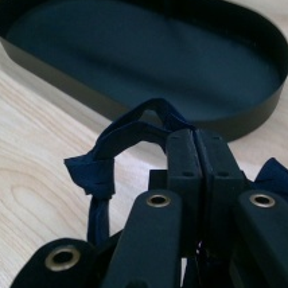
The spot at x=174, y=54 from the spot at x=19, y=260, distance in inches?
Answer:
8.1
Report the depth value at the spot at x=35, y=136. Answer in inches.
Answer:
9.0
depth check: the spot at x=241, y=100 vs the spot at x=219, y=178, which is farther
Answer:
spot at x=241, y=100
